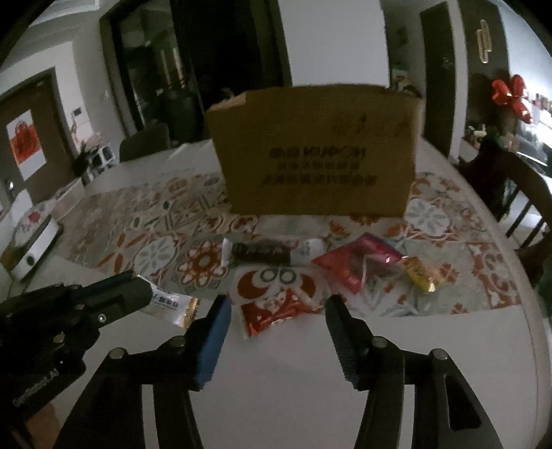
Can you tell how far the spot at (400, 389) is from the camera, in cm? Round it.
roughly 4 centimetres
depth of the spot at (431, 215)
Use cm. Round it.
roughly 24 centimetres
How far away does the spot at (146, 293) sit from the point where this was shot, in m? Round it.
roughly 0.11 metres
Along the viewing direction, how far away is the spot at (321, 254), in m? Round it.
roughly 0.22 metres
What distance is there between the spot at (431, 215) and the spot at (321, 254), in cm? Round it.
roughly 17 centimetres
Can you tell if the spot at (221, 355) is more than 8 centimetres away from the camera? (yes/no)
yes
